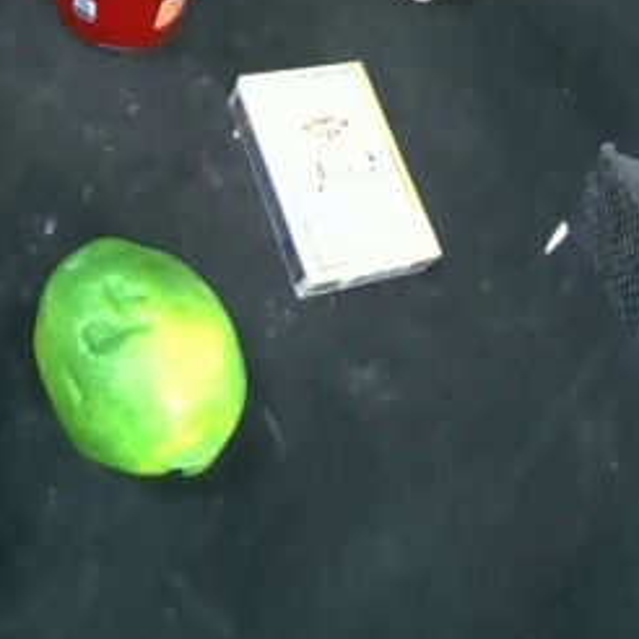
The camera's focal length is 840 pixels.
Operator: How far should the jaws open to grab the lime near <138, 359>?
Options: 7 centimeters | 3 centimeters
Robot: 7 centimeters
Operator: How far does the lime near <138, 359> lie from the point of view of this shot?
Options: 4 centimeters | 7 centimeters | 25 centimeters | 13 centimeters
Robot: 25 centimeters
